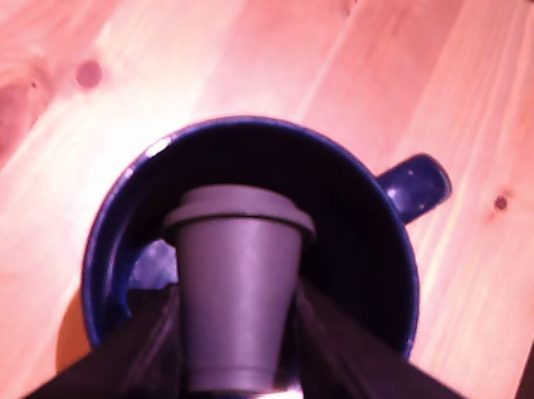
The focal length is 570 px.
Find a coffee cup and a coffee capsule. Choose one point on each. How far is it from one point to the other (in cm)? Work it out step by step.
Coffee cup: pixel (109, 246), depth ≈ 14.1 cm
Coffee capsule: pixel (236, 289), depth ≈ 11.5 cm
Offset in the image plane ≈ 3.0 cm
Depth offset = 14.1 − 11.5 = 2.6 cm
Straight-line distance = √(offset in the image plane² + depth offset²) = √(3.0² + 2.6²) = 4.0 cm
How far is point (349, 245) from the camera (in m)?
0.163
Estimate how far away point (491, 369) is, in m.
0.232
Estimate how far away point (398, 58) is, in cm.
26.7
